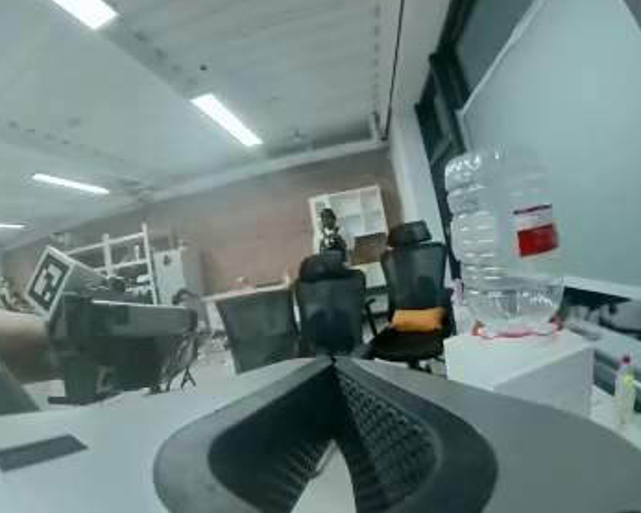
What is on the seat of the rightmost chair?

An orange cushion-like item is on the seat.

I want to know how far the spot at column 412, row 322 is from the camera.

About 1.75 meters

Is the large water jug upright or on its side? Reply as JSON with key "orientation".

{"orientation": "upright"}

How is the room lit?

The room is lit by bright, long light fixtures on the ceiling.

